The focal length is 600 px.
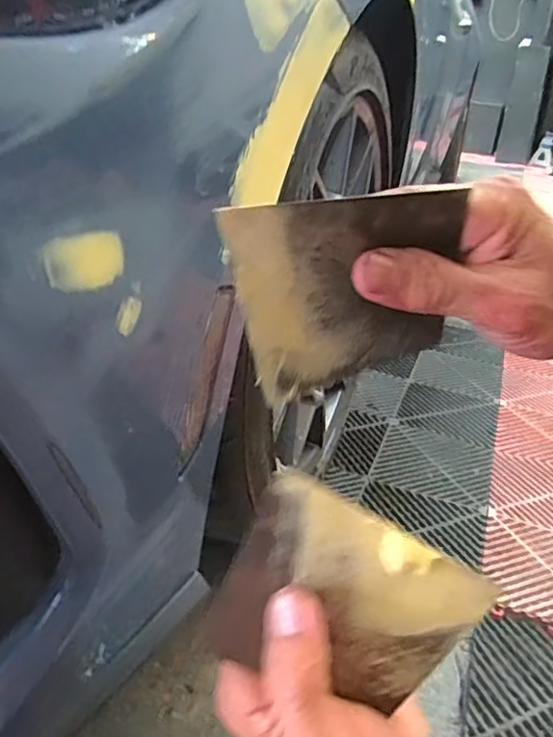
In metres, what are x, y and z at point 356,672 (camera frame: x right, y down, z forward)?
(0.036, 0.137, 0.271)

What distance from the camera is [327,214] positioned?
0.746ft

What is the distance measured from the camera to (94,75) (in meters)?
0.300

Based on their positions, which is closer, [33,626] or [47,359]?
[47,359]

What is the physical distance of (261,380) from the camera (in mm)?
316

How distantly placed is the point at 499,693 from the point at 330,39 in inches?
28.01

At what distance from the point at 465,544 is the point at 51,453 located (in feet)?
2.404

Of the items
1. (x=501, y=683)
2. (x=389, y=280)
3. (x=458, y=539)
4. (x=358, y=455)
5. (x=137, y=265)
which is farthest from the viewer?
(x=358, y=455)

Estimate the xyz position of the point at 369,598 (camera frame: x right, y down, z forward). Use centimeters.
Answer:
(4.0, 9.9, 26.0)

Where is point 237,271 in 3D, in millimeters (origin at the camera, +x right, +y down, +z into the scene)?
(-16, -39, 244)

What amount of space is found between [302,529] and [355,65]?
585mm

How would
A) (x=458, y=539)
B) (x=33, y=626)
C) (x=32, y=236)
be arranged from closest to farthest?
(x=32, y=236) < (x=33, y=626) < (x=458, y=539)

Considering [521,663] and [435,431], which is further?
[435,431]

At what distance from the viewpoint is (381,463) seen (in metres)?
1.062

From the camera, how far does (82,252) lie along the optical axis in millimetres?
307

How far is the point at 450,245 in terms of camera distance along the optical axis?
26.3cm

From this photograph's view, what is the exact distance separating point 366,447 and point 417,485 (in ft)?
0.467

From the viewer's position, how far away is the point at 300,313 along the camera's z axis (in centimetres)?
27.7

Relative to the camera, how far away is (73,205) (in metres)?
0.300

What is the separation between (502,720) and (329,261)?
2.104 feet

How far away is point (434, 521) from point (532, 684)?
10.88 inches

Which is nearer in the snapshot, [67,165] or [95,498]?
[67,165]

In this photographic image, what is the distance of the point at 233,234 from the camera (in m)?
0.225
